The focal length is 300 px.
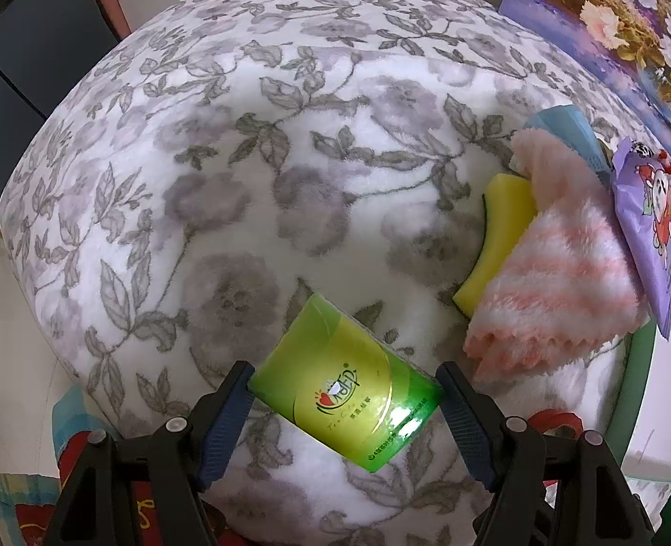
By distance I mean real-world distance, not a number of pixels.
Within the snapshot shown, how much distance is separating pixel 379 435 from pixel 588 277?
10.9 centimetres

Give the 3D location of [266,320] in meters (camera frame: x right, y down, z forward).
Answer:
(-0.038, 0.026, 0.159)

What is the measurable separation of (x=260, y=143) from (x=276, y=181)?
0.036 meters

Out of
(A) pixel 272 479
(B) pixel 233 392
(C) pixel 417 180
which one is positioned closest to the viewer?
(B) pixel 233 392

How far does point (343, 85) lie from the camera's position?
0.202m

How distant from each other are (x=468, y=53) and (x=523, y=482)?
0.345 meters

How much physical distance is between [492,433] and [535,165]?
5.35 inches

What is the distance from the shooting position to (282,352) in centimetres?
9.6

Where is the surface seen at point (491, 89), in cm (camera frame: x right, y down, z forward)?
(13.9, -16.9, 20.1)

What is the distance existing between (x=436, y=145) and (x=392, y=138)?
0.032 meters

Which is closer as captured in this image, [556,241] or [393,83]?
[556,241]

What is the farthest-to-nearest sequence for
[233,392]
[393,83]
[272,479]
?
1. [393,83]
2. [272,479]
3. [233,392]

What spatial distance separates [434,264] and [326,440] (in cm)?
11.4

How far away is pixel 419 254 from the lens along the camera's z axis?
0.167 m

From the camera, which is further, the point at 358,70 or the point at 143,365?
the point at 358,70

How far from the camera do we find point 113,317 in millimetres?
160

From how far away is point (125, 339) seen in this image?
156 mm

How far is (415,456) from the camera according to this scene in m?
0.137

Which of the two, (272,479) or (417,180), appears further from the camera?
(417,180)

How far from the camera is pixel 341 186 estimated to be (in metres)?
0.178

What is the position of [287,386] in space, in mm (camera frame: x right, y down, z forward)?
(-17, 39, 94)

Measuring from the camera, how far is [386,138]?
187 millimetres

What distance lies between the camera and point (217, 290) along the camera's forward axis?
16.3cm
